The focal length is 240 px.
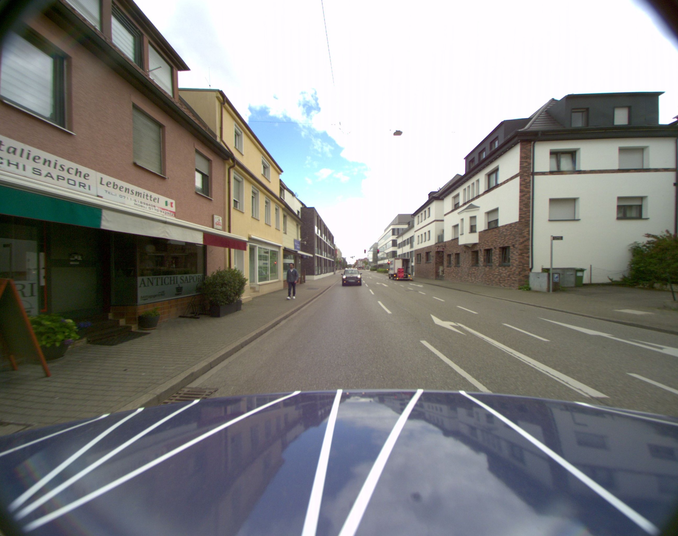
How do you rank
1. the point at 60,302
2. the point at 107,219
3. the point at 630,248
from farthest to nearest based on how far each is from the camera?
1. the point at 630,248
2. the point at 60,302
3. the point at 107,219

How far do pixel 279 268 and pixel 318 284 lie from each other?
8381 mm

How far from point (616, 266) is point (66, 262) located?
2388 cm

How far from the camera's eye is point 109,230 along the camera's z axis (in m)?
3.63

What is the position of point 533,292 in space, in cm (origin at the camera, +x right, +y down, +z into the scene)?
(1048, 118, 1290)

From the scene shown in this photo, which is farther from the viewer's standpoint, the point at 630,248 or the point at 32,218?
the point at 630,248

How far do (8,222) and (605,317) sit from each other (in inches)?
510

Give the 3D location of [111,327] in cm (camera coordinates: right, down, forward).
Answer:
(-511, 126, 531)

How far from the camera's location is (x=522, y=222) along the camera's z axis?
566 inches

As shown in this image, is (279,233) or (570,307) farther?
(279,233)

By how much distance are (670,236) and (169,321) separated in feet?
74.5

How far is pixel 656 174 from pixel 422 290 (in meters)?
14.9

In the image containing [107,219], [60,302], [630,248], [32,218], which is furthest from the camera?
[630,248]

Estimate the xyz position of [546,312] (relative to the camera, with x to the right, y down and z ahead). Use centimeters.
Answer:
(737, 150, 853)

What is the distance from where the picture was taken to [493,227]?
17139 millimetres

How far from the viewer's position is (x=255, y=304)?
10.3 meters

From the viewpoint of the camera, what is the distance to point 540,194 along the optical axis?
46.8ft

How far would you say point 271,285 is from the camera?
14.0 m

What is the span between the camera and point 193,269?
815 centimetres

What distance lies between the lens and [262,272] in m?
13.1

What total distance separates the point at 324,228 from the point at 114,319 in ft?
123

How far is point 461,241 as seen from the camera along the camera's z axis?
20508 millimetres
